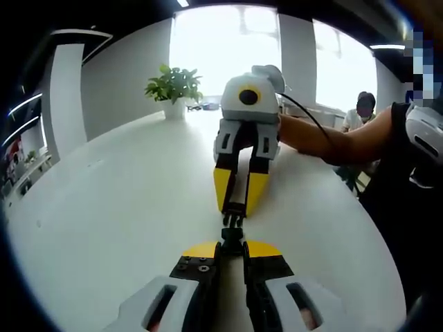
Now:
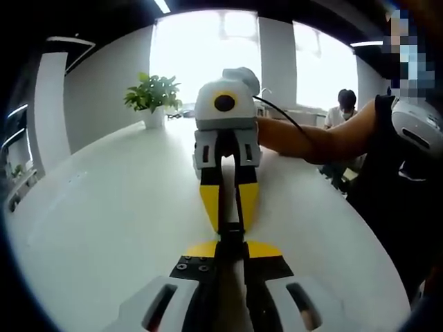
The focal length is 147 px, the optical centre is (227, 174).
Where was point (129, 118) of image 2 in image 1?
[148, 108]
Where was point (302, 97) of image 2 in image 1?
[321, 96]
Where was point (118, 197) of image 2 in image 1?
[140, 181]
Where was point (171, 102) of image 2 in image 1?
[192, 94]
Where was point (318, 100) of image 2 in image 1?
[336, 101]
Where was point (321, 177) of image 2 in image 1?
[336, 177]
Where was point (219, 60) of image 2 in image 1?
[239, 55]
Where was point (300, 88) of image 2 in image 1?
[320, 87]
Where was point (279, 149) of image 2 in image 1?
[298, 146]
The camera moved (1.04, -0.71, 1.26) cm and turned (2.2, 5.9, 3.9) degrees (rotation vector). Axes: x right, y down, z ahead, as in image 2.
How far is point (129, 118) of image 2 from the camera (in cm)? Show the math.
In image 1: (148, 108)
Lens distortion: too large to triangulate
Estimated depth ≈ 194.7 cm
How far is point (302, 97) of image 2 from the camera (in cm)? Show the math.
In image 1: (321, 96)
Lens distortion: too large to triangulate
Estimated depth ≈ 197.9 cm
